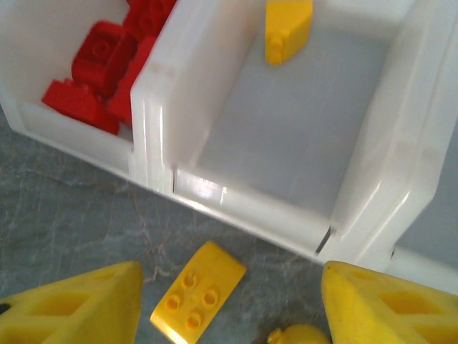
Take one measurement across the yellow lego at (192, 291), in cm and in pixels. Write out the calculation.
Real size ~ 3.1 cm
Endpoints: (176, 279), (218, 310)
Size in the image = sqrt((218 - 176)**2 + (310 - 279)**2) = 52 px
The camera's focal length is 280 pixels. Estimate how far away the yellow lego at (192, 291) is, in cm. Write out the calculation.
Depth = focal length * real size / size in the image = 280 * 3.1 / 52 = 16.7 cm
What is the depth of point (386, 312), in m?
0.06
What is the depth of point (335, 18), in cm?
20.7
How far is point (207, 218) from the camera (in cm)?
19.8
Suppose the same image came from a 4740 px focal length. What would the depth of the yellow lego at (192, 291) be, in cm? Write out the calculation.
Depth = focal length * real size / size in the image = 4740 * 3.1 / 52 = 282.6 cm
